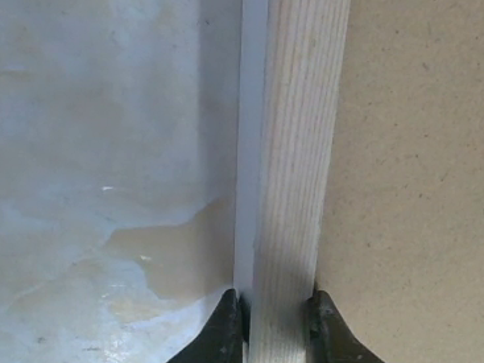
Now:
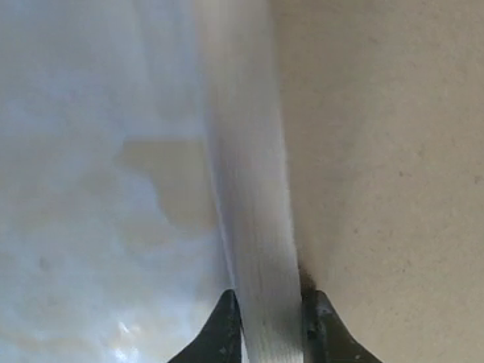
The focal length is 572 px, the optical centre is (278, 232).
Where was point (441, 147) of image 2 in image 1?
[398, 214]
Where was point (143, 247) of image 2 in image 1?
[124, 317]
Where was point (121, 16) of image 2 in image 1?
[93, 126]
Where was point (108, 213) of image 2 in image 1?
[90, 291]
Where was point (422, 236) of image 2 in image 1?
[385, 290]
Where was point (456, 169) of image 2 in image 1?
[414, 232]
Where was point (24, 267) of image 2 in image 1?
[14, 342]
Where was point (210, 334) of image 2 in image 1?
on the gripper
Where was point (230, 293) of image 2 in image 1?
on the gripper
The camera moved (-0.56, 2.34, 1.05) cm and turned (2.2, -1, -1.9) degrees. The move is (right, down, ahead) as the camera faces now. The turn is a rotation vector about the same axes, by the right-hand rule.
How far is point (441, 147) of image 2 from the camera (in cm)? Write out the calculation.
Match in image 1: (398, 214)
Lens distortion: small
Corrected for the turn = (398, 214) rotated by (-2.2, 1, 1.9) degrees = (409, 240)
Disparity in y = 240 − 147 = 93 px
Pixels from centre = 240 − 232 = 8 px
Depth = (focal length × move down − pixels from centre × move ahead) ÷ disparity = (572 × 2.34 − 8 × 1.05) ÷ 93 = (1338.48 − 8.4) ÷ 93 = 1330.08 ÷ 93 = 14.3 cm
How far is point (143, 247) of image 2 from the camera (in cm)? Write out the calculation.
Match in image 1: (124, 317)
Lens distortion: small
Corrected for the turn = (124, 317) rotated by (-2.2, 1, 1.9) degrees = (131, 334)
Disparity in y = 334 − 247 = 87 px
Pixels from centre = 334 − 232 = 102 px
Depth = (focal length × move down − pixels from centre × move ahead) ÷ disparity = (572 × 2.34 − 102 × 1.05) ÷ 87 = (1338.48 − 107.1) ÷ 87 = 1231.38 ÷ 87 = 14.2 cm
